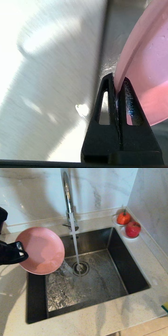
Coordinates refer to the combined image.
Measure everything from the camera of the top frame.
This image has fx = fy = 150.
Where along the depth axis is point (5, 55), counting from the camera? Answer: 21.8 cm.
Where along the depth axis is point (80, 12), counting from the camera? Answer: 20.9 cm.
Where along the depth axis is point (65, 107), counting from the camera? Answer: 23.1 cm.
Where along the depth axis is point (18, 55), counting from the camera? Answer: 21.8 cm.
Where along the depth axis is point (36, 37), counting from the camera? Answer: 21.4 cm.
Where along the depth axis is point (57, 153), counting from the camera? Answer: 24.5 cm.
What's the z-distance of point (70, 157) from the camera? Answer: 25.0 cm.
